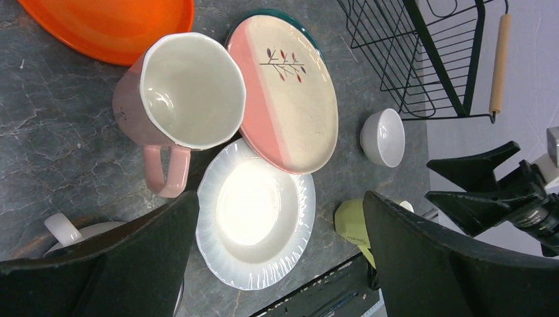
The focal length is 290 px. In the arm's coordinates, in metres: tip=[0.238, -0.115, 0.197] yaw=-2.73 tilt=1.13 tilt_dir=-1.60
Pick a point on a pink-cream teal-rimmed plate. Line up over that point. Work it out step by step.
Pink-cream teal-rimmed plate: pixel (290, 121)
Where the gripper would land: (156, 188)
Gap right in the image ≈ 0.153 m
Gap up in the image ≈ 0.084 m
Image right, in the arm's axes = (cos(yaw), sin(yaw)) = (cos(-2.73), sin(-2.73)) = (-0.916, -0.400)
Image up, in the arm's axes = (-sin(yaw), cos(yaw)) = (0.400, -0.916)
Move = gap right × image right + gap up × image up = 0.153 × (-0.916, -0.400) + 0.084 × (0.400, -0.916) = (-0.107, -0.138) m
Goal = tip + move = (0.238, -0.115) + (-0.107, -0.138) = (0.131, -0.253) m
Length of the move = √((-0.107)² + (-0.138)²) = 0.175 m
Lined up before the move (within 0.02 m)? 0.175 ≥ 0.02, so no
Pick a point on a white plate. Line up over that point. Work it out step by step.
White plate: pixel (257, 199)
Where the gripper would land: (156, 188)
Gap right in the image ≈ 0.123 m
Gap up in the image ≈ -0.016 m
Image right, in the arm's axes = (cos(yaw), sin(yaw)) = (cos(-2.73), sin(-2.73)) = (-0.916, -0.400)
Image up, in the arm's axes = (-sin(yaw), cos(yaw)) = (0.400, -0.916)
Move = gap right × image right + gap up × image up = 0.123 × (-0.916, -0.400) + (-0.016) × (0.400, -0.916) = (-0.119, -0.035) m
Goal = tip + move = (0.238, -0.115) + (-0.119, -0.035) = (0.119, -0.150) m
Length of the move = √((-0.119)² + (-0.035)²) = 0.124 m
Lined up before the move (within 0.02 m)? 0.124 ≥ 0.02, so no
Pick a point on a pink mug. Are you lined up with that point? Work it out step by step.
Pink mug: pixel (179, 97)
Where the gripper would land: (156, 188)
Gap right in the image ≈ 0.008 m
Gap up in the image ≈ 0.089 m
Image right, in the arm's axes = (cos(yaw), sin(yaw)) = (cos(-2.73), sin(-2.73)) = (-0.916, -0.400)
Image up, in the arm's axes = (-sin(yaw), cos(yaw)) = (0.400, -0.916)
Move = gap right × image right + gap up × image up = 0.008 × (-0.916, -0.400) + 0.089 × (0.400, -0.916) = (0.028, -0.085) m
Goal = tip + move = (0.238, -0.115) + (0.028, -0.085) = (0.266, -0.200) m
Length of the move = √(0.028² + (-0.085)²) = 0.089 m
Lined up (within 0.02 m)? 0.089 ≥ 0.02, so no
